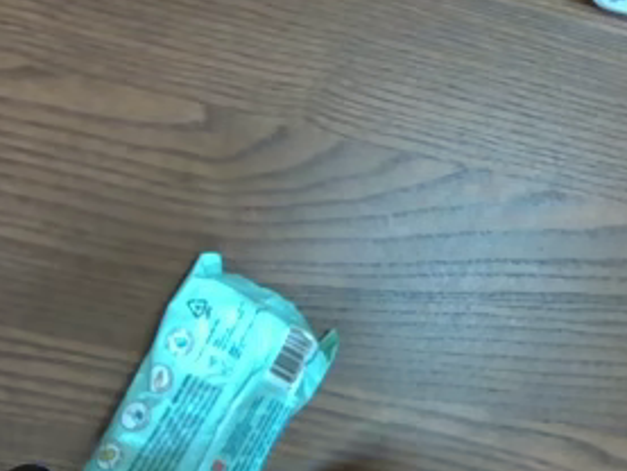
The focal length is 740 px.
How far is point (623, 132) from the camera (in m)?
0.392
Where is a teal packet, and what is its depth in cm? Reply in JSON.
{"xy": [238, 361], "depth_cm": 33.3}
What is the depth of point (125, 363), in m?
0.344
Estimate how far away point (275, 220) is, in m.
0.359
